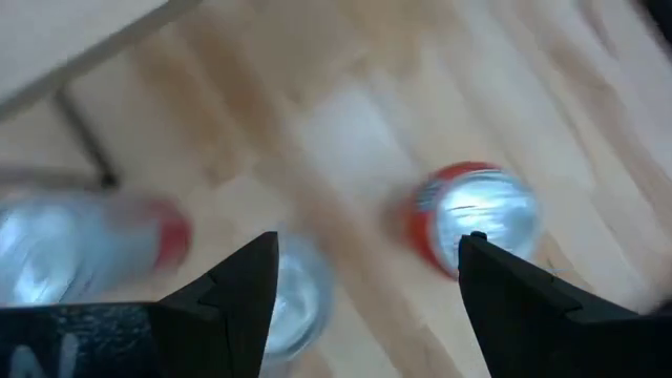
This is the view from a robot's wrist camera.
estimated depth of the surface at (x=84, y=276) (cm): 17
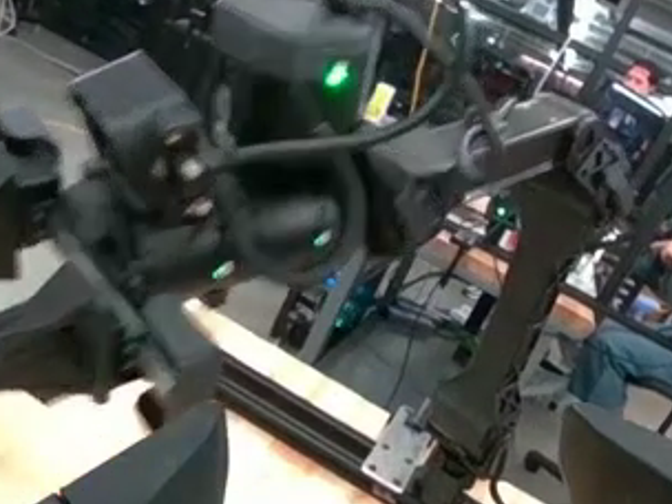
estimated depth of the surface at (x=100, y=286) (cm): 27
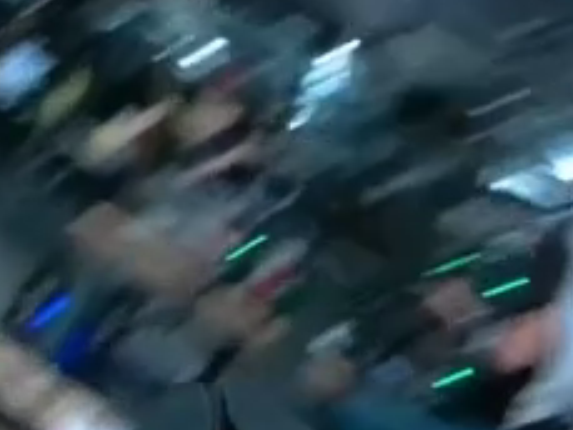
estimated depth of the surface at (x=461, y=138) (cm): 368
